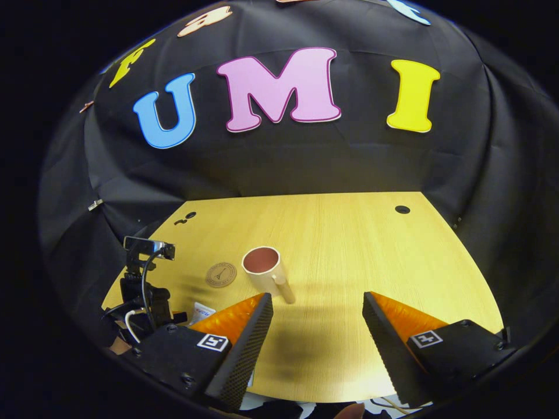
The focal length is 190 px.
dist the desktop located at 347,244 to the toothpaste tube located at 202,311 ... 40 centimeters.
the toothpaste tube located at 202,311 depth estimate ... 34 centimeters.
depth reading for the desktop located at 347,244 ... 44 centimeters.
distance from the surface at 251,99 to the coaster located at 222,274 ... 56 centimeters.
